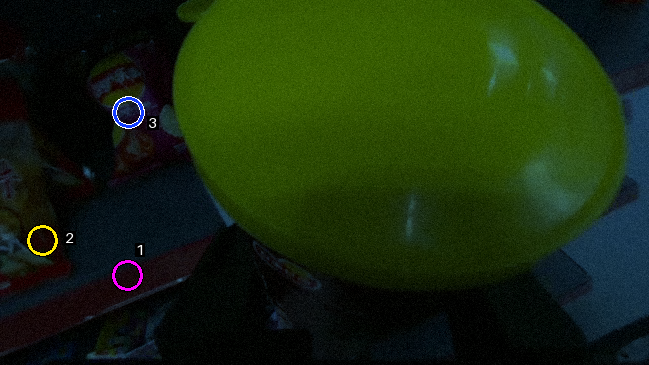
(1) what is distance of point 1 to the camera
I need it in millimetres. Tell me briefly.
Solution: The depth is 370 millimetres.
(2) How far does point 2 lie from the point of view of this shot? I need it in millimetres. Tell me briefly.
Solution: It's roughly 385 millimetres from the lens.
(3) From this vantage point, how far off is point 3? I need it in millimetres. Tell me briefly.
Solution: Maybe 445 millimetres.
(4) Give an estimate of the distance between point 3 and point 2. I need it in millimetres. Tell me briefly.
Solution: Close to 187 millimetres.
